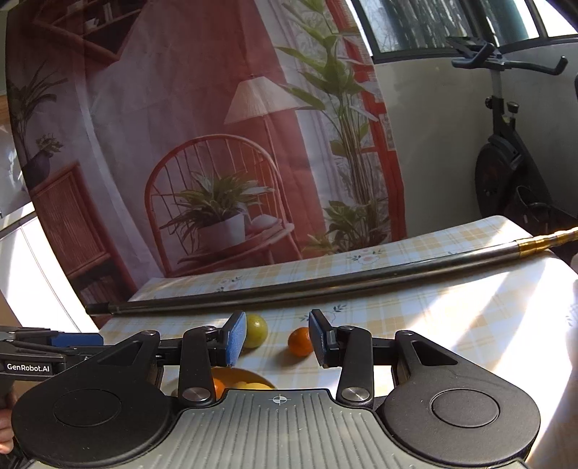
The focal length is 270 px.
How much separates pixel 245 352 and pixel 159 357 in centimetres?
28.2

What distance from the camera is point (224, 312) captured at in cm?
45.3

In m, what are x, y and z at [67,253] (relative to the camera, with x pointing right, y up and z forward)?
(-0.615, -0.004, 0.619)

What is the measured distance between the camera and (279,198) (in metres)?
0.823

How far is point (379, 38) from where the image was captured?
41.37 inches

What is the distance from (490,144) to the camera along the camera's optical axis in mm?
830

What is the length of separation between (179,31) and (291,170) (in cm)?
56.9

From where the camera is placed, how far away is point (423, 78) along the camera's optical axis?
1.002 m

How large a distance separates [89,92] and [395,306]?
34.55 inches

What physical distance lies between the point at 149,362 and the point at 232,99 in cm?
76.8

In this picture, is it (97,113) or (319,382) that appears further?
(97,113)

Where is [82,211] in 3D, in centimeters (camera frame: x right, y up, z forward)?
(-54.5, 11.5, 61.0)

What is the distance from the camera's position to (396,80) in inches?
41.25

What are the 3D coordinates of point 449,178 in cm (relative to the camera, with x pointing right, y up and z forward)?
(90.9, 38.8, 117.1)

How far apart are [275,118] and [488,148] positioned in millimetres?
948

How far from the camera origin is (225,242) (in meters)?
0.794

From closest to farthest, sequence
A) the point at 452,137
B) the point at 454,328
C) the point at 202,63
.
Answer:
1. the point at 454,328
2. the point at 202,63
3. the point at 452,137

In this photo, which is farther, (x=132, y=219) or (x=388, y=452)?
(x=132, y=219)

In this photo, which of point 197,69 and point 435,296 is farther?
point 197,69

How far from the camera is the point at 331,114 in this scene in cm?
79.1

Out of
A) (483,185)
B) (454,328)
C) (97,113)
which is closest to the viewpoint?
(454,328)

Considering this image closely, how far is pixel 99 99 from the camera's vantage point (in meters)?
0.538

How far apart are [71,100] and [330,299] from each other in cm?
83.1
